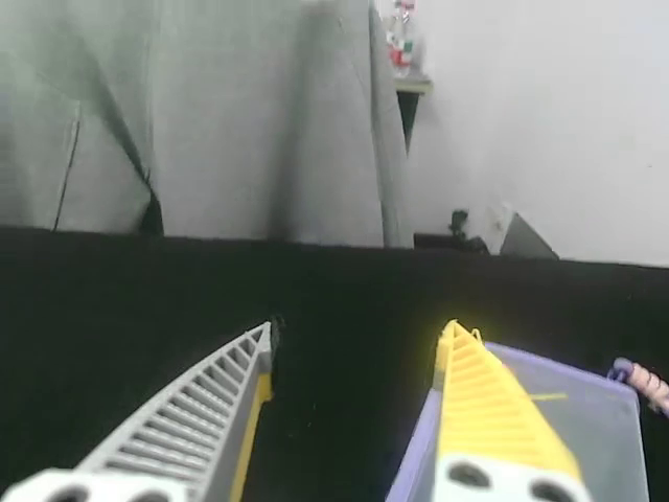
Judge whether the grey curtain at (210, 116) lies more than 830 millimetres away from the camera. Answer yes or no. no
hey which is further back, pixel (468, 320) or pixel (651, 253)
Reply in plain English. Of the pair pixel (468, 320) and pixel (651, 253), the one farther out is pixel (651, 253).
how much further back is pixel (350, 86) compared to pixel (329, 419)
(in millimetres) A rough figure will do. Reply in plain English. The depth offset of pixel (350, 86) relative to pixel (329, 419) is 258 millimetres.
